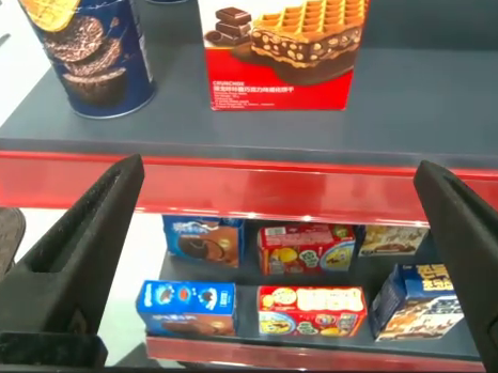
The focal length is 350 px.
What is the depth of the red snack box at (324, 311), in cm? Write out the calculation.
Real size ≈ 14.6 cm
Edges: (258, 310), (365, 312)
Apparent size = √((365 − 258)² + (312 − 310)²) = 107 px
Depth = focal length × real size ÷ apparent size = 350 × 14.6 ÷ 107 = 47.8 cm
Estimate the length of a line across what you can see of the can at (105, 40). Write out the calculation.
Real size ≈ 6.1 cm
Edges: (51, 61), (140, 28)
Apparent size = √((140 − 51)² + (61 − 28)²) = 95 px
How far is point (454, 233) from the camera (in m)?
0.102
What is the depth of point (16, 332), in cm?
6.3
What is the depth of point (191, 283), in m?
0.502
